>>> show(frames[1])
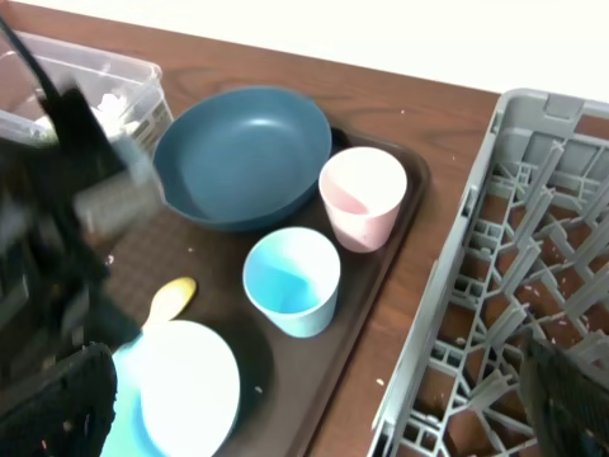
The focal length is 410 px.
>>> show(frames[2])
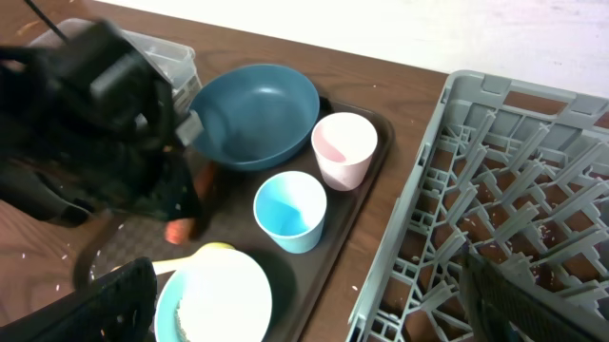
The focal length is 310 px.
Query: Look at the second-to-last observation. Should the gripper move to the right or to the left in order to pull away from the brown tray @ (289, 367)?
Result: right
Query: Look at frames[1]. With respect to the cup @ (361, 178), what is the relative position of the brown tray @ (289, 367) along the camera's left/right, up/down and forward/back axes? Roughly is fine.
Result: left by 3 inches; down by 7 inches; back by 1 inch
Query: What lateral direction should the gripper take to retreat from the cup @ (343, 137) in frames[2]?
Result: left
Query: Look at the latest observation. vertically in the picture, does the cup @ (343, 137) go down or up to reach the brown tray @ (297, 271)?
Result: down
